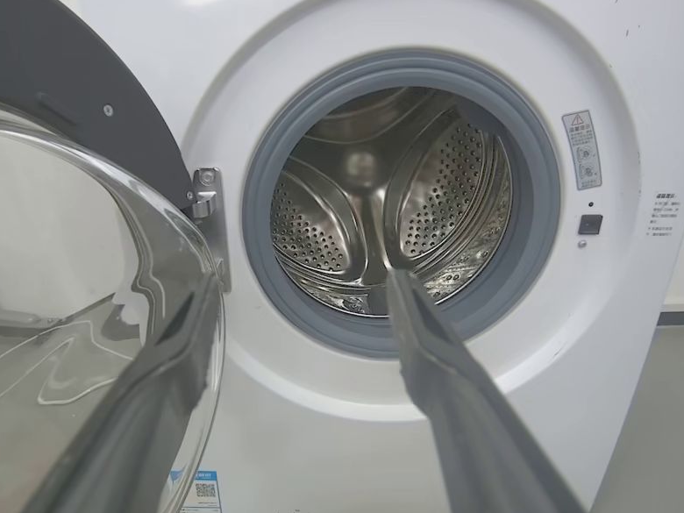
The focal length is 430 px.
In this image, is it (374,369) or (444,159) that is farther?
(444,159)

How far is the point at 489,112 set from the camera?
1.434 ft

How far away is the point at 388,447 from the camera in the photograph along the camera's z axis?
1.853 ft

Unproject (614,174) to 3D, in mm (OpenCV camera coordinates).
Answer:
(285, -86, 463)

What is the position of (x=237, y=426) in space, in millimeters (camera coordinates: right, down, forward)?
(-136, 220, 541)

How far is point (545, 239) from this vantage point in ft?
1.61

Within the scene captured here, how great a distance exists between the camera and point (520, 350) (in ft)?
1.76

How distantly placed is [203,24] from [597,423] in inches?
25.80

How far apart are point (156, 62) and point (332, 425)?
45.9 centimetres

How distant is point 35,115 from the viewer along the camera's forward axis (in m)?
0.24

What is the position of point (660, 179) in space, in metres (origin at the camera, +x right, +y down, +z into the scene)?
(0.325, -0.079, 0.449)

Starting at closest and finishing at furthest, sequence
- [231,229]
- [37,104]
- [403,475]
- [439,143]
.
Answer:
[37,104] → [231,229] → [403,475] → [439,143]

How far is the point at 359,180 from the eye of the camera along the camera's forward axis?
83.8cm

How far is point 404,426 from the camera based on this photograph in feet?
1.81

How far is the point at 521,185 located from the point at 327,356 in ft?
0.98

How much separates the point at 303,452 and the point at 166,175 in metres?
0.40

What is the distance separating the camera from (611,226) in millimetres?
483

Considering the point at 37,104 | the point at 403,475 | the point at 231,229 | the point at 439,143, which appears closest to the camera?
the point at 37,104

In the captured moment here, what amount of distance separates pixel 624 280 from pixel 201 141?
0.48 m

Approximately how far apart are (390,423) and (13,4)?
0.54 m

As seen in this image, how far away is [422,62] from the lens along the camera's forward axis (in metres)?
0.42

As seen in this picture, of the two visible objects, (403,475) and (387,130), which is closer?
(403,475)
